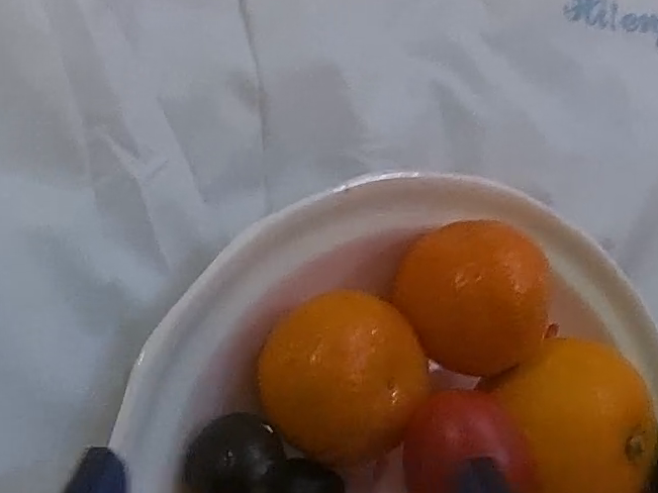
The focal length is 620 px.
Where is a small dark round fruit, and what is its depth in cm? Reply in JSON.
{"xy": [231, 462], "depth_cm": 14.0}
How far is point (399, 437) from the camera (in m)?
0.147
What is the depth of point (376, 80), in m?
0.191
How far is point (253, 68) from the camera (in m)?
0.176
